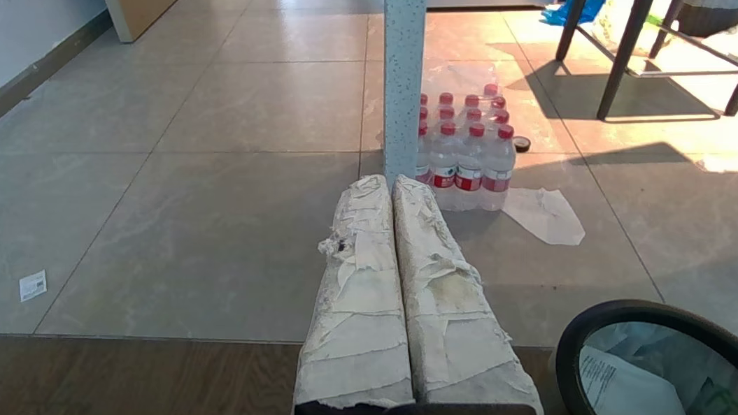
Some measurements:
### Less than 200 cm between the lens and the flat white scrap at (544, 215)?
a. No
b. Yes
b

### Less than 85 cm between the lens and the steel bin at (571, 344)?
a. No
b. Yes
b

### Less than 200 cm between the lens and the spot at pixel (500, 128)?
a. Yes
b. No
a

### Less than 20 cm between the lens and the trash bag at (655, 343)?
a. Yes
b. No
b

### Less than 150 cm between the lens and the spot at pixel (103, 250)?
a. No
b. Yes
b

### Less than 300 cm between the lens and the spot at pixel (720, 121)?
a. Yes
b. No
a

